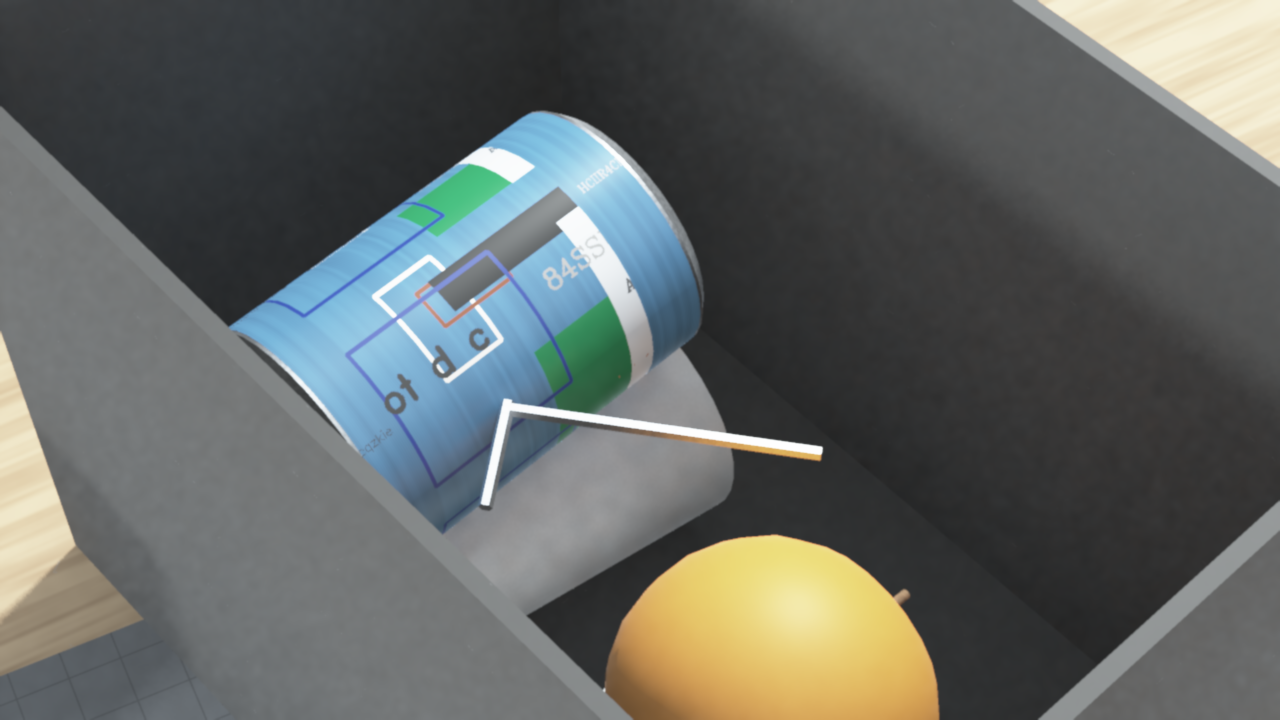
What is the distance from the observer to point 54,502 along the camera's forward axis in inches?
28.39

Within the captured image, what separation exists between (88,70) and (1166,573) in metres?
0.311

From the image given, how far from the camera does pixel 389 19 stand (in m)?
0.655

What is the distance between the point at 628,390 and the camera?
25.45 inches

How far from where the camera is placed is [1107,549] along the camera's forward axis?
645 mm

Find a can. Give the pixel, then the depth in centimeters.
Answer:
(487, 310), 57.1 centimeters

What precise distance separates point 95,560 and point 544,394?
192 mm

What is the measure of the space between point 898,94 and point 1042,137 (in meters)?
0.049

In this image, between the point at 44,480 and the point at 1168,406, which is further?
the point at 44,480

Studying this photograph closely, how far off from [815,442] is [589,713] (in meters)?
0.308

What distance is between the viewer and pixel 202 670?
673 millimetres

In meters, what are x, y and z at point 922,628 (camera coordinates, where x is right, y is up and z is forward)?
(0.084, -0.079, 0.692)

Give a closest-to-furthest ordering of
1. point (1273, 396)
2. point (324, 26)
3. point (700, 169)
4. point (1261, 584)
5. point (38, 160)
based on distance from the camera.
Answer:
point (1261, 584) → point (38, 160) → point (1273, 396) → point (324, 26) → point (700, 169)

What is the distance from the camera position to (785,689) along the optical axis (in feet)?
1.681

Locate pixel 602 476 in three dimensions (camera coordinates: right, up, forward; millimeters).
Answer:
(-10, -32, 643)

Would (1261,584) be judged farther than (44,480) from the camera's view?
No

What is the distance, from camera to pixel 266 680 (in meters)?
0.618

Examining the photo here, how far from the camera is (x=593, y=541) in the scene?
0.650 metres
